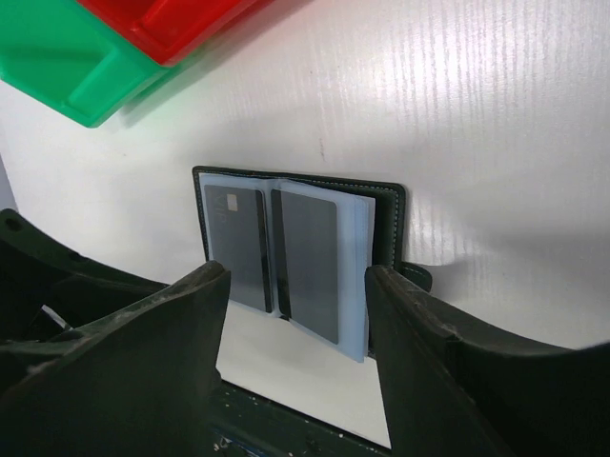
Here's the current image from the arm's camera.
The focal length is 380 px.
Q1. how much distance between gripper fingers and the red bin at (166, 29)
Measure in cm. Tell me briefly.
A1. About 15.2 cm from the red bin at (166, 29).

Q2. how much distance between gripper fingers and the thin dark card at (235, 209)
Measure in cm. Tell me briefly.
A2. About 10.9 cm from the thin dark card at (235, 209).

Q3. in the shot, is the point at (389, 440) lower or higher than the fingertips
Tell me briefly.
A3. The point at (389, 440) is lower in the shot.

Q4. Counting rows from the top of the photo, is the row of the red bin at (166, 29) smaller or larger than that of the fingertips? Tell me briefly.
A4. The row number is smaller for the red bin at (166, 29).

